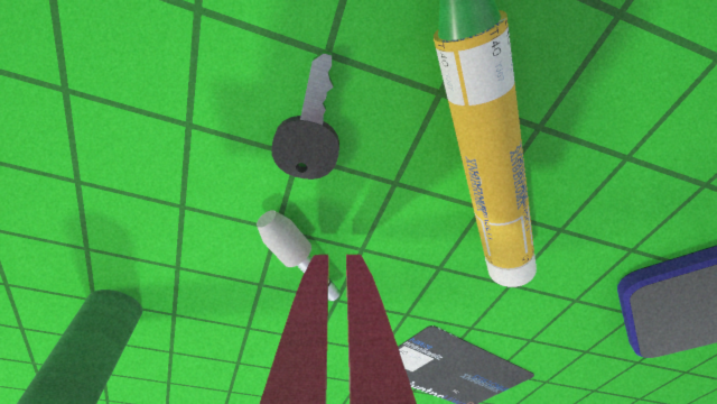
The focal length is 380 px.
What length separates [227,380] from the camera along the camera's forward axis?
22.8cm

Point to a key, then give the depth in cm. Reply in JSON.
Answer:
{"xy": [309, 129], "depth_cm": 12.1}

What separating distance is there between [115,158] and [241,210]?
45mm

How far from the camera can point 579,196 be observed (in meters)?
0.143

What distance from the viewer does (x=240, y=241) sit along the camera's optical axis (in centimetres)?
15.6

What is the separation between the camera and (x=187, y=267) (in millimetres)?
166

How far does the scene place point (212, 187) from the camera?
13.9cm

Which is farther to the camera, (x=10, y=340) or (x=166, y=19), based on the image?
(x=10, y=340)

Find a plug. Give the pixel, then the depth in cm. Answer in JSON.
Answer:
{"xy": [288, 244], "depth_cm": 14.1}

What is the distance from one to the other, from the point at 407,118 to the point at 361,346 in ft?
0.235

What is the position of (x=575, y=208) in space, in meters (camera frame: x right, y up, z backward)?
(0.083, -0.002, -0.146)

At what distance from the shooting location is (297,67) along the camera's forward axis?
112 mm

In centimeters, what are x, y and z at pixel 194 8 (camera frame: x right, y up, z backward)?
(-4.4, 5.2, -10.2)

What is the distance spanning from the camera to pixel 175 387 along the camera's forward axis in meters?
0.233

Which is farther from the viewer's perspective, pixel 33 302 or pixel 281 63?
pixel 33 302

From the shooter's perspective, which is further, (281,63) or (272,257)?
(272,257)

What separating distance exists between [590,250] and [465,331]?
0.073m

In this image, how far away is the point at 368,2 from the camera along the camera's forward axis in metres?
0.101

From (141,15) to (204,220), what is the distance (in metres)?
0.074

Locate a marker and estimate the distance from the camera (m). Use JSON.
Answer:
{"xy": [489, 131], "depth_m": 0.105}

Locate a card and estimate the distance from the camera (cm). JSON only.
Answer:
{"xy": [457, 367], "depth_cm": 21.9}

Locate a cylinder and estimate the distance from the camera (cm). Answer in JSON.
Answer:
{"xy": [86, 351], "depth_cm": 15.3}
